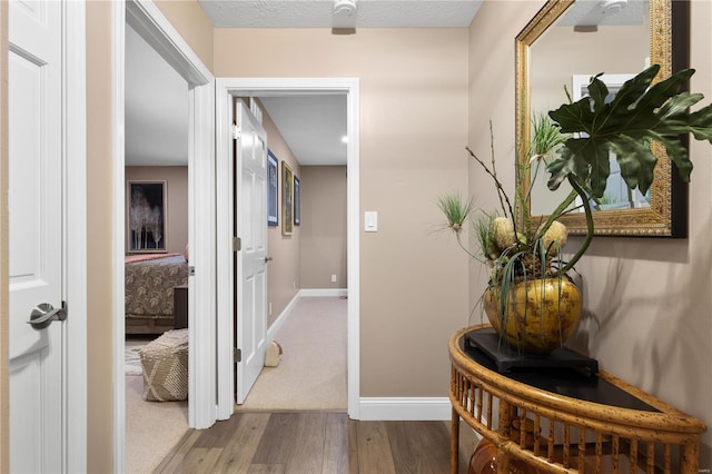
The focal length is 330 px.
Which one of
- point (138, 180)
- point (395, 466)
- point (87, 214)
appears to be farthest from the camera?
point (138, 180)

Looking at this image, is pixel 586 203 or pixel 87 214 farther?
pixel 87 214

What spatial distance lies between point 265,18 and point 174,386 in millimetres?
2408

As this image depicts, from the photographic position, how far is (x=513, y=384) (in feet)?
2.71

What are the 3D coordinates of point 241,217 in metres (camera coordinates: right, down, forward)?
(-0.75, -0.13, 2.17)

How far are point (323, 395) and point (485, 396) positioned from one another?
3.63ft

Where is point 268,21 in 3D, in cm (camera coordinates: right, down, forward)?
(-53, -130, 199)

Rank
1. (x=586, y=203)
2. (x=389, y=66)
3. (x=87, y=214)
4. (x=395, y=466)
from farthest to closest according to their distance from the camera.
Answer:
(x=389, y=66) > (x=395, y=466) > (x=87, y=214) > (x=586, y=203)

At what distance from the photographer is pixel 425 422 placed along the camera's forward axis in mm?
2045

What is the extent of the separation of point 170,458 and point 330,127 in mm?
3475

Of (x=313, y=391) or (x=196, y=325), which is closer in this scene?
(x=196, y=325)

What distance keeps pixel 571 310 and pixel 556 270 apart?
0.50 ft

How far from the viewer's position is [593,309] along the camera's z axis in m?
1.07

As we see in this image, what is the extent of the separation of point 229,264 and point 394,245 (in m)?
1.03

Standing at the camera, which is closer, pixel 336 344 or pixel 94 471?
pixel 94 471

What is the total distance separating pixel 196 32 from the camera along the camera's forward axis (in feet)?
5.97

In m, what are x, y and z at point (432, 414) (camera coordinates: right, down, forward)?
(0.47, 1.10, 2.06)

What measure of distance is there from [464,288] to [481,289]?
0.19 meters

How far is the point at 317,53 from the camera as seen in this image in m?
2.06

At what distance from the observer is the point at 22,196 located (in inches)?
35.2

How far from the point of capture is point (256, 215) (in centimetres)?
250

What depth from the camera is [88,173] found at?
1076 mm

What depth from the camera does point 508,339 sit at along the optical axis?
3.20 feet
